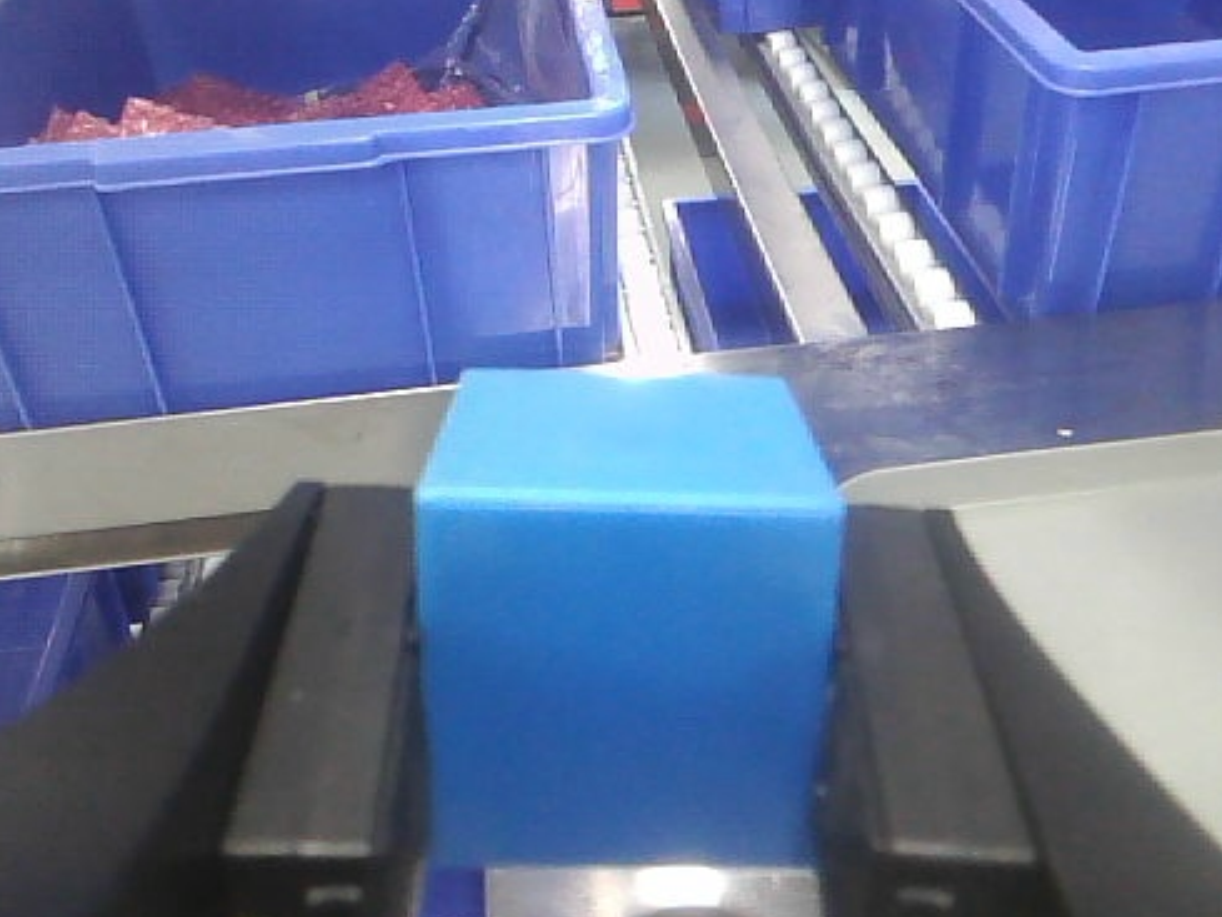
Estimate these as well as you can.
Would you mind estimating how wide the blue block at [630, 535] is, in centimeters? Looks like 3.4 centimeters.
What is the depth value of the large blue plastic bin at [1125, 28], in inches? Depth: 39.5 inches.
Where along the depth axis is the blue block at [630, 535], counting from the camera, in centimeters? I'd say 9.8 centimeters.
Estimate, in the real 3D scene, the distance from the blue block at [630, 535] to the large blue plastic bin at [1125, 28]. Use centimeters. Roughly 103.3 centimeters.
